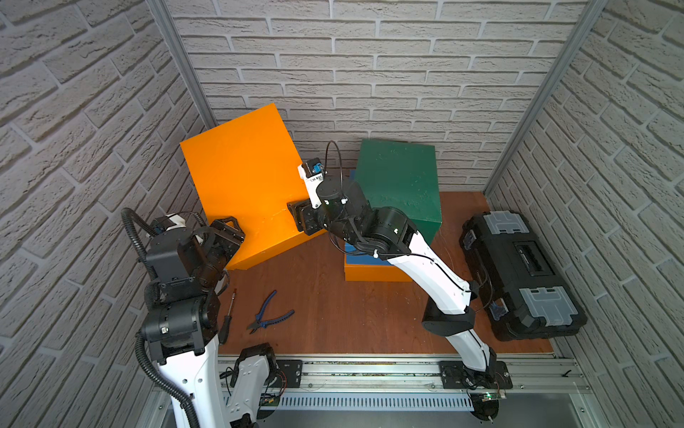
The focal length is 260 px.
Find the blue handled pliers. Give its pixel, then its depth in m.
(257, 323), 0.837 m
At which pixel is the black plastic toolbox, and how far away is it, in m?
(520, 291), 0.739 m
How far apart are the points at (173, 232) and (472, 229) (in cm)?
88.1
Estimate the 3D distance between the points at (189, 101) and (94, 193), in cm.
47.7
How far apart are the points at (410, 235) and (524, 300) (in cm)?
51.1
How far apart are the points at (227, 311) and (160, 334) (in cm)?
57.9
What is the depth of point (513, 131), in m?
1.032
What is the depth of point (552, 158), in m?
0.865
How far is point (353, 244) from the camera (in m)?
0.430
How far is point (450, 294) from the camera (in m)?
0.469
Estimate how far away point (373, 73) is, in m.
0.863
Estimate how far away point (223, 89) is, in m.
0.903
